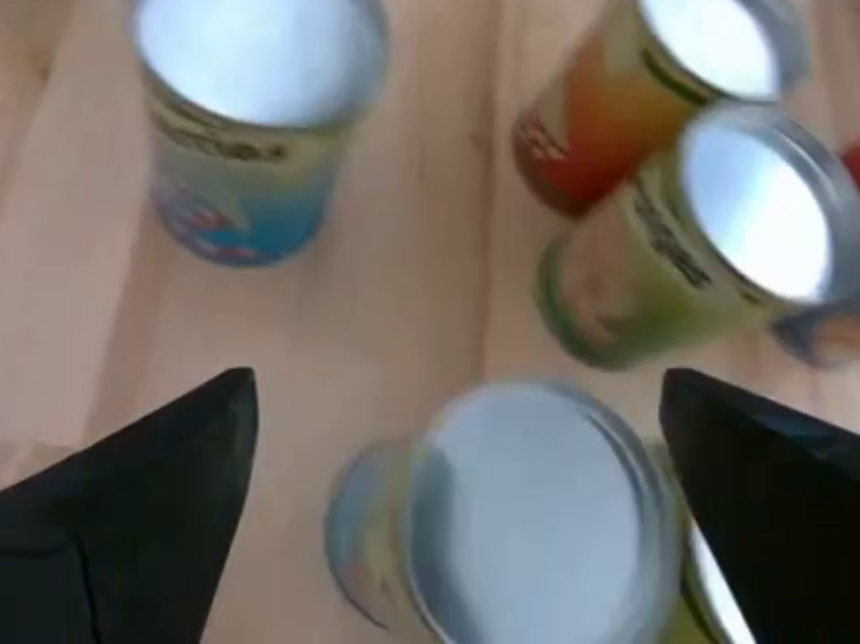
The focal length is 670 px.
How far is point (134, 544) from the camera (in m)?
0.067
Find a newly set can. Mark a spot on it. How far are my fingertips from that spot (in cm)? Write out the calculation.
Where the fingertips would meet: pixel (472, 393), depth ≈ 10.9 cm
Newly set can: pixel (725, 243), depth ≈ 19.4 cm
Ahead = object depth - fingertip depth = 19.4 - 10.9 = 8.5 cm
Right of the fingertips ≈ 8.2 cm
Down from the fingertips ≈ -2.9 cm
Distance = √(ahead² + right² + down²) = √(8.5² + 8.2² + (-2.9)²) = 12.2 cm
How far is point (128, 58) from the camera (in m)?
0.268
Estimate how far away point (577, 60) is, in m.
0.255
